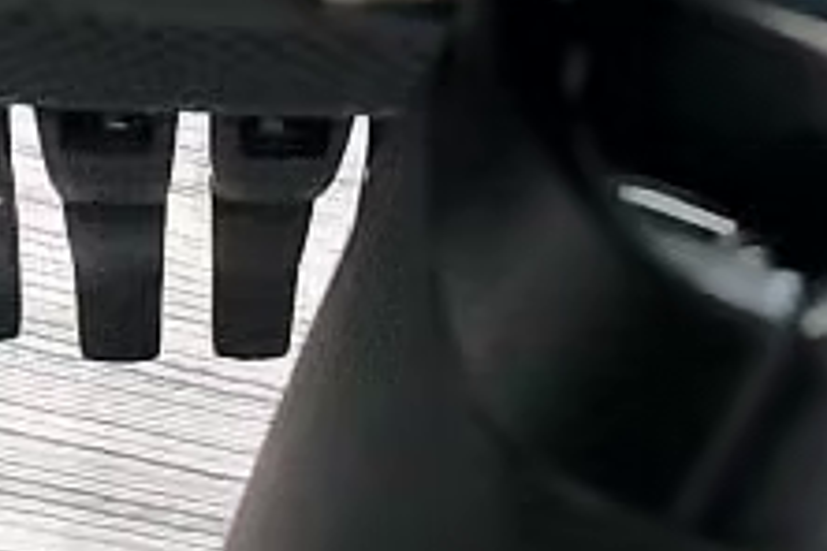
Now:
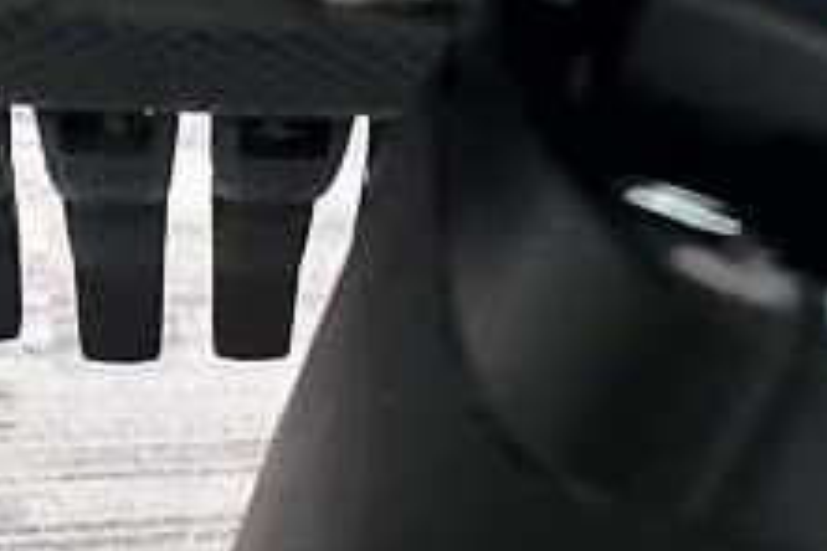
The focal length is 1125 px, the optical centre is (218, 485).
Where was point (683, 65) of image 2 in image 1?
on the gripper
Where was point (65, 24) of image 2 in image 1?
on the gripper
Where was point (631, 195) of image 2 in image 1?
on the gripper
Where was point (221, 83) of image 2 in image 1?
on the gripper
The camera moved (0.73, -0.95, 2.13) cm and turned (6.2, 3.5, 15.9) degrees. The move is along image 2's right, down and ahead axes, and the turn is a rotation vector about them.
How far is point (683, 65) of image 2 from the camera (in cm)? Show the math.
Match in image 1: it moves with the camera, so can't triangulate
Depth by eye ≈ 5.1 cm
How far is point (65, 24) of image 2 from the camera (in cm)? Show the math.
Match in image 1: it moves with the camera, so can't triangulate
Depth by eye ≈ 5.7 cm
